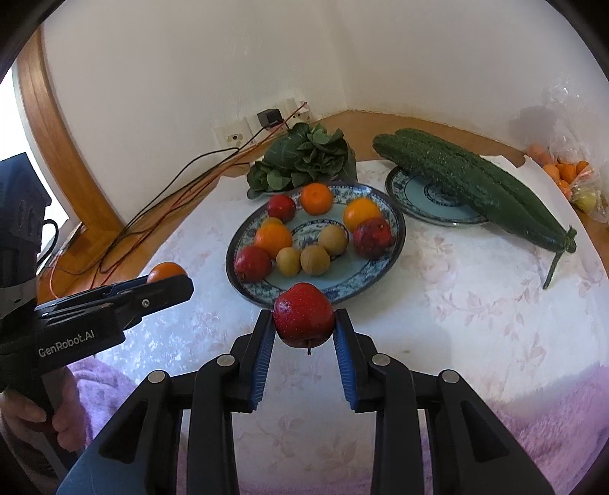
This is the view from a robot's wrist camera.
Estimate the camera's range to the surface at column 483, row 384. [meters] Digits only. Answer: 0.100
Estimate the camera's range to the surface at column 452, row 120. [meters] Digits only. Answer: 0.381
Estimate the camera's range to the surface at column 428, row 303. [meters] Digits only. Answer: 0.155
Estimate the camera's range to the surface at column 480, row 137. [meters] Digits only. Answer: 0.334
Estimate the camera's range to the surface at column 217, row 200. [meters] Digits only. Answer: 0.385
